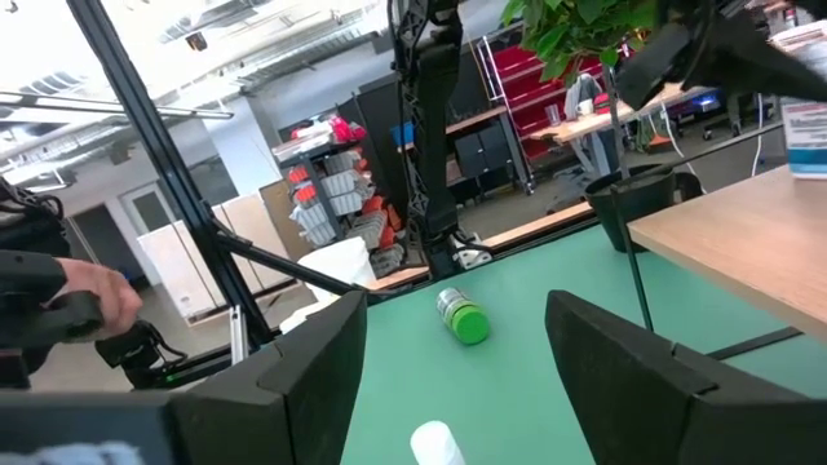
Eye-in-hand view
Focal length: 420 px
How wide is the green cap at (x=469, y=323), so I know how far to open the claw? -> ~43 millimetres.
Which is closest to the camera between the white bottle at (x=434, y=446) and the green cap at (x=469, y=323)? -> The white bottle.
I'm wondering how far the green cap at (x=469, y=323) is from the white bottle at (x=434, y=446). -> ~224 millimetres.
